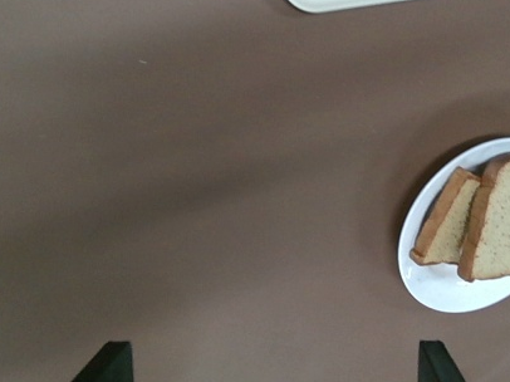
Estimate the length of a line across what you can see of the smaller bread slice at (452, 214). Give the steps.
True size ≈ 11.0 cm
Edges: (432, 264), (470, 172)
Size in pixels = √((470 - 432)² + (264 - 172)²) = 100 px
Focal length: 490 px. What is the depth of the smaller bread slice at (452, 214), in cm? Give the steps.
Distance = focal length × true size / size in pixels = 490 × 11.0 / 100 = 53.9 cm
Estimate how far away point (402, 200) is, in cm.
52.9
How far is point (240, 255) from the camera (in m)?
0.49
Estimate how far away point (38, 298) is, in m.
0.44
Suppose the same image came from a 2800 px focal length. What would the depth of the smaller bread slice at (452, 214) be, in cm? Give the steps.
Distance = focal length × true size / size in pixels = 2800 × 11.0 / 100 = 308.0 cm
